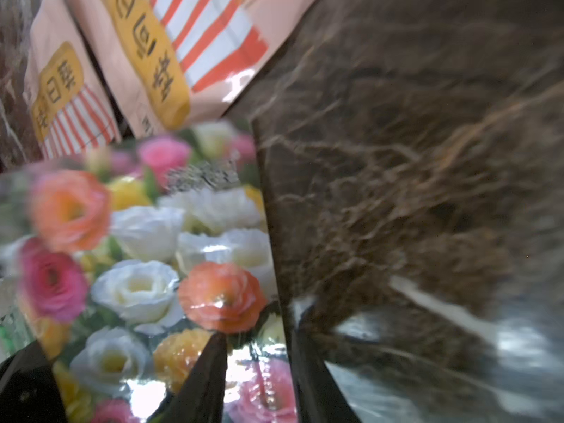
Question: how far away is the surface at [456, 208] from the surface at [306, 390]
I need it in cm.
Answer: That's roughly 6.3 centimeters.

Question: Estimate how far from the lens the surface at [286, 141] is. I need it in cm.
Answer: It's 8.0 centimeters away.

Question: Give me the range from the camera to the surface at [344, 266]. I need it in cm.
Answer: I'd estimate 8.2 centimeters.

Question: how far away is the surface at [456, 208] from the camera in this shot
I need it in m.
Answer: It's 0.065 meters away.

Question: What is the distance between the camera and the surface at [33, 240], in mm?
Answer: It's 85 millimeters away.

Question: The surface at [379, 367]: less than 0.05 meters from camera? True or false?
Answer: False

